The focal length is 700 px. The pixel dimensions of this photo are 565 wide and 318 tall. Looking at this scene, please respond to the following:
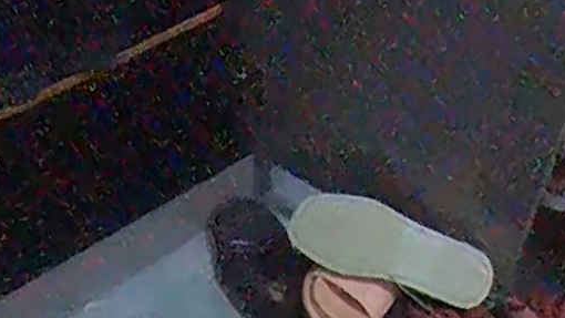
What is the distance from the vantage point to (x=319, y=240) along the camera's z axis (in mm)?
799

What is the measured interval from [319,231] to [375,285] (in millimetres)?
88

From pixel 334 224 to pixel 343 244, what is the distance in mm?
26

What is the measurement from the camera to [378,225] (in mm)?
794

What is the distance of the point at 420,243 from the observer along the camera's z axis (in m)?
0.79

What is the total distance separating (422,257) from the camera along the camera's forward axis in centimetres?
79.3

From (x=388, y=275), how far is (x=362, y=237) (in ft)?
0.17

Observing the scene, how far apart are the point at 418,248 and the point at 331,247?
9.6cm

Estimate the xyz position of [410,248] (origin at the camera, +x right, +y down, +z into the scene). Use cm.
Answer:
(14.4, 10.1, 79.5)

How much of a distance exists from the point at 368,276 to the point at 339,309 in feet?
0.17

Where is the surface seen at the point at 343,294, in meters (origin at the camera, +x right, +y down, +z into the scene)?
(0.070, 0.154, 0.804)

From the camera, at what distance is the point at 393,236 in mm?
794

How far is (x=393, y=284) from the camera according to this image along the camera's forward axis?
0.80m

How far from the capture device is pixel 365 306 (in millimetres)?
799

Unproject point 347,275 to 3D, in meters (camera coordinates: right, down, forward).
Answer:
(0.074, 0.132, 0.803)

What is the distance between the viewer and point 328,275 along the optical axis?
2.643 ft

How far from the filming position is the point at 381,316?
2.619ft
